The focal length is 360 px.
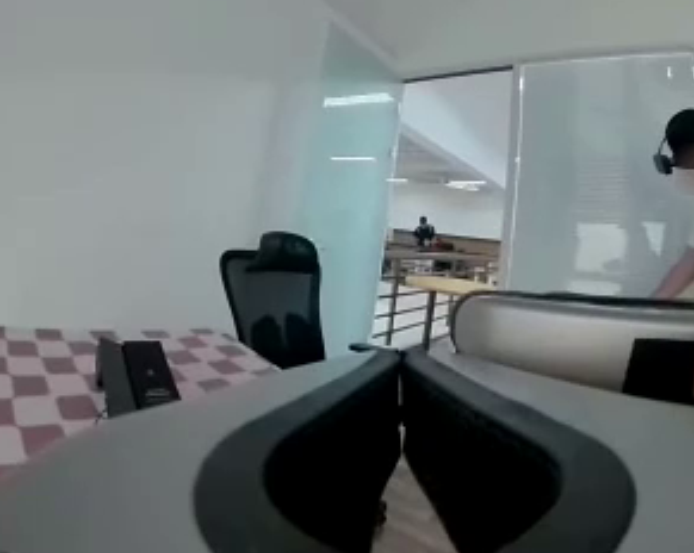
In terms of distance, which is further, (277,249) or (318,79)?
(318,79)

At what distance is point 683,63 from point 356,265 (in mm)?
2450

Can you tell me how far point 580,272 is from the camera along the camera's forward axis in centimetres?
183.2

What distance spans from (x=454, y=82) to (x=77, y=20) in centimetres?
243.0

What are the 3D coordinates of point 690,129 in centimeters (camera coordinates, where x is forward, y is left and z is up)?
(80.6, -113.3, 41.4)

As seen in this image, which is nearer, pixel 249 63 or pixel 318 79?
pixel 249 63

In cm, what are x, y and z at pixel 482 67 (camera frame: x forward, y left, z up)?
(200.5, -90.0, 136.6)

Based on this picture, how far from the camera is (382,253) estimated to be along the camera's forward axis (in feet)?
8.80

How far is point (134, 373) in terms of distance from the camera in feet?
2.00

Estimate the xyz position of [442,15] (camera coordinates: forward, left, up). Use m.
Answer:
(2.104, -0.673, 1.889)

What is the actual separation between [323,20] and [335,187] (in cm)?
105.7

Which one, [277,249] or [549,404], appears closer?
[549,404]

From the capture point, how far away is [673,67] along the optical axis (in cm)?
131.7

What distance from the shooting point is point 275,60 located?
1.70m

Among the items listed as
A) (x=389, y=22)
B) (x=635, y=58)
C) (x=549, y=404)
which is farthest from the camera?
(x=389, y=22)

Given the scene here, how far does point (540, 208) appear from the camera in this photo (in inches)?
75.83

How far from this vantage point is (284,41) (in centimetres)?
169.7

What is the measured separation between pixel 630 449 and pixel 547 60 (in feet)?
8.15

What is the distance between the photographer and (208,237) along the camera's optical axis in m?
1.70

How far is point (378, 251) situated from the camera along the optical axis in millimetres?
2645

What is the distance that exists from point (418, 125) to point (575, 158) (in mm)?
1591

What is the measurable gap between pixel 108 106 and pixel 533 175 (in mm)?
2207

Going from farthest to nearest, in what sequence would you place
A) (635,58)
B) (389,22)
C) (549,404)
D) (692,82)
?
1. (389,22)
2. (635,58)
3. (692,82)
4. (549,404)
